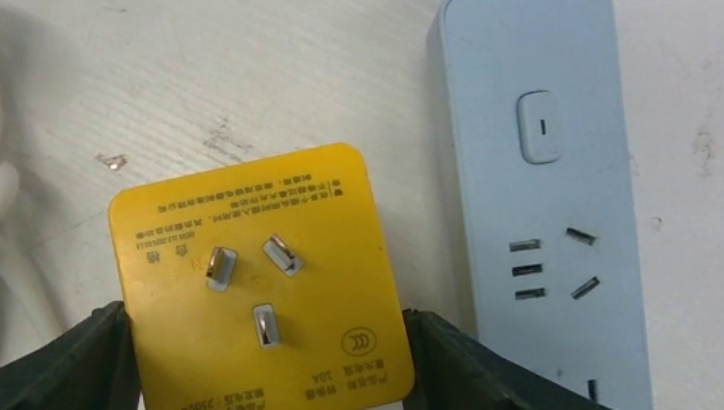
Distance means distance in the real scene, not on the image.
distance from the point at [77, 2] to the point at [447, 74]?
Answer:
Approximately 13 centimetres
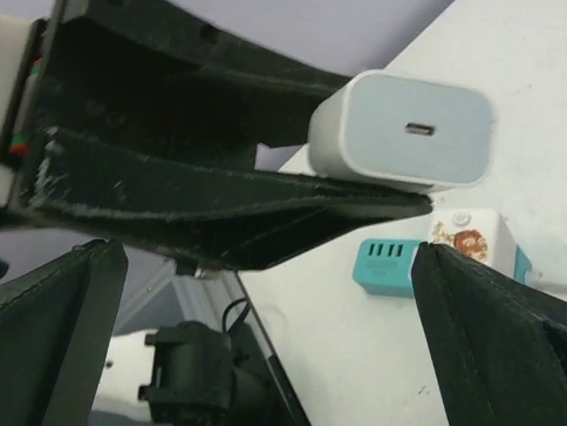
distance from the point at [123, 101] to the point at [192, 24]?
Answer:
Approximately 3 centimetres
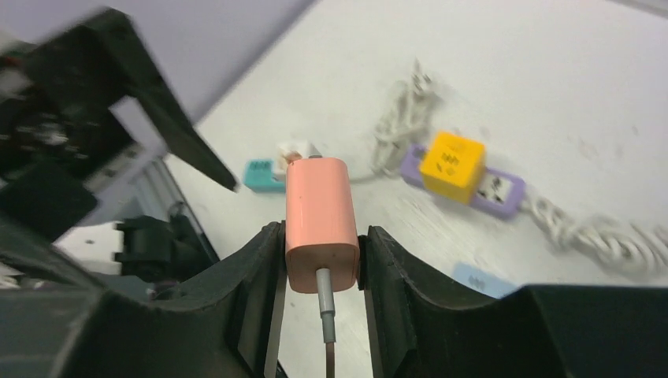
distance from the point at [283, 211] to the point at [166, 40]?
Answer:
Approximately 39 centimetres
